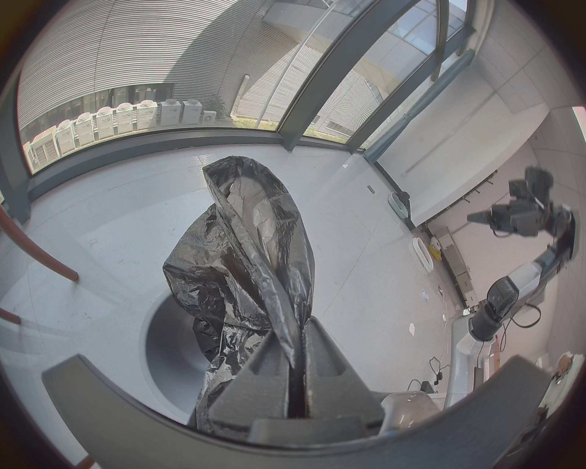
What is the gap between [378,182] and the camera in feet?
7.113

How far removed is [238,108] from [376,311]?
51.08 inches

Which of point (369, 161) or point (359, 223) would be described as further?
point (369, 161)

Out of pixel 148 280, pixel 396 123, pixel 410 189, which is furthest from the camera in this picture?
pixel 410 189

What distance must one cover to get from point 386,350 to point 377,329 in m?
0.134

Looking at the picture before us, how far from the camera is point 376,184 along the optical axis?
2.032 metres

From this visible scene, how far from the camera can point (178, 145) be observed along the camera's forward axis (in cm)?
55.5

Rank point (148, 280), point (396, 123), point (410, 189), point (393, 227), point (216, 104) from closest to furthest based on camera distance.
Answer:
point (148, 280) < point (216, 104) < point (393, 227) < point (396, 123) < point (410, 189)

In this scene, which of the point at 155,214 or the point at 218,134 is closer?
the point at 155,214

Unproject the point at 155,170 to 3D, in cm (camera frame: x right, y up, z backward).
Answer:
(-53.2, 24.8, -46.9)

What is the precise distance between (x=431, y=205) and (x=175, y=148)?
101.19 inches

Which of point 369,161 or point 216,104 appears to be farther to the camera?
point 369,161

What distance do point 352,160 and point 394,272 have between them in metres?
1.604

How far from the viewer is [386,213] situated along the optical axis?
160.0 centimetres

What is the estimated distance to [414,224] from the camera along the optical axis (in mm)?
1869

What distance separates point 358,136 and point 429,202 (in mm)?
1348

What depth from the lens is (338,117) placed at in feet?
4.448

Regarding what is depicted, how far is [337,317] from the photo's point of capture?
58.2 centimetres

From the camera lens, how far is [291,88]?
769 millimetres

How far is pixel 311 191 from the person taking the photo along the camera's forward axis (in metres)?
0.948

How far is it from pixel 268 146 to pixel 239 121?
251 millimetres

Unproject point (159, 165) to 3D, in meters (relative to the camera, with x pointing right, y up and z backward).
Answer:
(-0.532, 0.277, -0.489)

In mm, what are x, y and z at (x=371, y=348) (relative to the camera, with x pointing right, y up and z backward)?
(362, -518, -581)
